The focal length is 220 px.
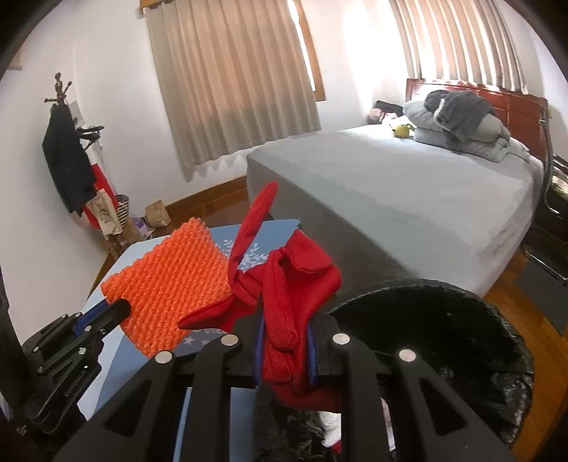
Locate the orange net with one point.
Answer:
(170,284)

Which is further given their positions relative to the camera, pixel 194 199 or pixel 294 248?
pixel 194 199

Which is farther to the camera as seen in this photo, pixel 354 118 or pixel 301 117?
pixel 354 118

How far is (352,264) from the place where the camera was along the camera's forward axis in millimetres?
655

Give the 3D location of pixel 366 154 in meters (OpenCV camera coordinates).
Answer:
(0.437, -0.467, 1.045)

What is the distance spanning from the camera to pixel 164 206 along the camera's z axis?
2029 millimetres

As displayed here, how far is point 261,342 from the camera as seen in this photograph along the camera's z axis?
0.081 meters

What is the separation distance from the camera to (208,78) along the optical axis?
156.0 cm

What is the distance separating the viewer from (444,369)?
0.777 feet

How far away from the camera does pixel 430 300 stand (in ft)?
0.835

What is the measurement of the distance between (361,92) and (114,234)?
123.14 inches

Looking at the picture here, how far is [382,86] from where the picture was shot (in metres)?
2.248

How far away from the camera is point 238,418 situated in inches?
7.31

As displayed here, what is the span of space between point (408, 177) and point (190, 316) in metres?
0.836

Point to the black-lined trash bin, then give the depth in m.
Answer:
[444, 320], 0.244 m

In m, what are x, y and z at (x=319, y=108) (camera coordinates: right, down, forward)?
(0.402, -1.557, 2.185)

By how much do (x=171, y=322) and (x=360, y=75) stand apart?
3167 millimetres

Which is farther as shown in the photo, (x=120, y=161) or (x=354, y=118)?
(x=354, y=118)

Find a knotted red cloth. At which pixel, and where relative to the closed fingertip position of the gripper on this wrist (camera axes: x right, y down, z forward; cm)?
[295,288], offset (0.4, -1.3, -1.9)

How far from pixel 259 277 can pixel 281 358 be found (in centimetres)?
5.6
